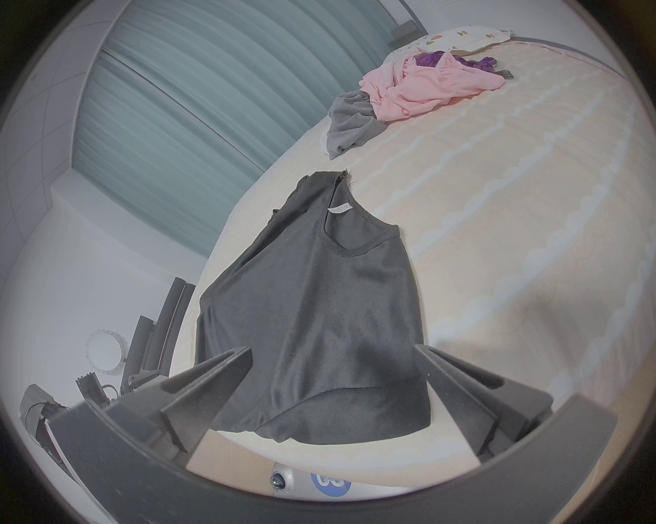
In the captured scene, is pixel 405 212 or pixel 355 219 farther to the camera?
pixel 355 219

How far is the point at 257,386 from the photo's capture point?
0.19m

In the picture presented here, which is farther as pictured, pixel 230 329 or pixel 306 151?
pixel 306 151

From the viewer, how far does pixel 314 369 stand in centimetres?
15.0

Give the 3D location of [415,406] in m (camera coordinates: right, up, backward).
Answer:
(0.057, -0.094, -0.088)

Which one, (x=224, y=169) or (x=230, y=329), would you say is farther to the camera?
(x=224, y=169)

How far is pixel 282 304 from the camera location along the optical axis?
23.8 centimetres

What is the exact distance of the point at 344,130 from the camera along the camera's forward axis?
0.35 meters

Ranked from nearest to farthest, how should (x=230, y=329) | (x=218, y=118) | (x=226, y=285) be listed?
(x=230, y=329)
(x=226, y=285)
(x=218, y=118)

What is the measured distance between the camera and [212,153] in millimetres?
1276

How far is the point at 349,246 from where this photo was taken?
20.7 centimetres

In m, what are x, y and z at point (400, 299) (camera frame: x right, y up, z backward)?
(0.060, -0.030, -0.137)

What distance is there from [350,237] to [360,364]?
0.14m

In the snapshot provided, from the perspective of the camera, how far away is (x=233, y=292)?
389 millimetres

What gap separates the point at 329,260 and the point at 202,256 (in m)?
2.75

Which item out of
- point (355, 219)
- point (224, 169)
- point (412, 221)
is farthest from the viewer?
point (224, 169)

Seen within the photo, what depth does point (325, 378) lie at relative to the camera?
0.454ft

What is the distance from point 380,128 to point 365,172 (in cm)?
14.5

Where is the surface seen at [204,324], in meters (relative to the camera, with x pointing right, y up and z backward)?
(-0.355, -0.180, -0.434)

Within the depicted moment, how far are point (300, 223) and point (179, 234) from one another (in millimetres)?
2534

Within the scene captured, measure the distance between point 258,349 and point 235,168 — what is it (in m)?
1.74

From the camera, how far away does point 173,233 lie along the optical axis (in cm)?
189.2

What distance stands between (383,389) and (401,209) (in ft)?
0.57
